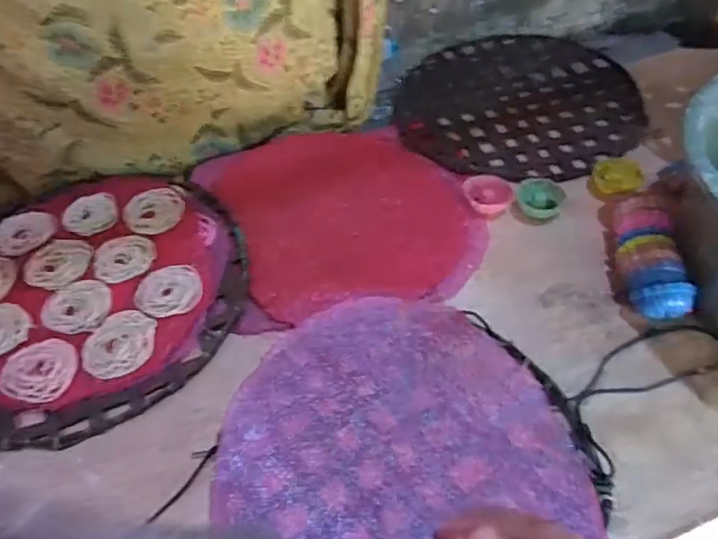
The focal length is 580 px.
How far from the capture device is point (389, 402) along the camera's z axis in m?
0.59

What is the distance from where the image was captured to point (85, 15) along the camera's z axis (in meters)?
0.69

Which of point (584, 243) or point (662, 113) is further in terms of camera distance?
point (662, 113)

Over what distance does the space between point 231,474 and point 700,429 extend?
45.2 centimetres

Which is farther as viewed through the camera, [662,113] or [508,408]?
[662,113]

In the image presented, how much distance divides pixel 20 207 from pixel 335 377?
0.56 m

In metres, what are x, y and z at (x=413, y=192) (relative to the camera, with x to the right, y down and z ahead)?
(0.071, -0.102, 0.770)

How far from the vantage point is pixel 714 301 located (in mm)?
646

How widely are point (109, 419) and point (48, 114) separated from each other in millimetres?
425

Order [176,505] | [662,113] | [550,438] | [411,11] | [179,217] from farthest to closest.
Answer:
[411,11] → [662,113] → [179,217] → [550,438] → [176,505]

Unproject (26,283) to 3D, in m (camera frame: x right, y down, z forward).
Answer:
(-0.408, 0.017, 0.687)

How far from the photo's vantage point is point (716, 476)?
21.79 inches

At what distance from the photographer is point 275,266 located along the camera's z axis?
0.70 metres

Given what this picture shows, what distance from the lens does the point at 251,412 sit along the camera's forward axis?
1.878 ft

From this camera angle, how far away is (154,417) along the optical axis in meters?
0.58

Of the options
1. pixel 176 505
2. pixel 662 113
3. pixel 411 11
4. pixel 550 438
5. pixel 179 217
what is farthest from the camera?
pixel 411 11

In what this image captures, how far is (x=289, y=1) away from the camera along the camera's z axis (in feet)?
2.64

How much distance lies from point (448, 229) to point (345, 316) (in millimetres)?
184

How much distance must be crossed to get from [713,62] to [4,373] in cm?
120.4

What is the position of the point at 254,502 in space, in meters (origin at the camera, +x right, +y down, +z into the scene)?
(-0.095, 0.212, 0.524)

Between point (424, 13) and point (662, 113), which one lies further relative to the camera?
point (424, 13)

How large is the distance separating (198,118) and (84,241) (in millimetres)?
269

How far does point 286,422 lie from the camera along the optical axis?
574mm
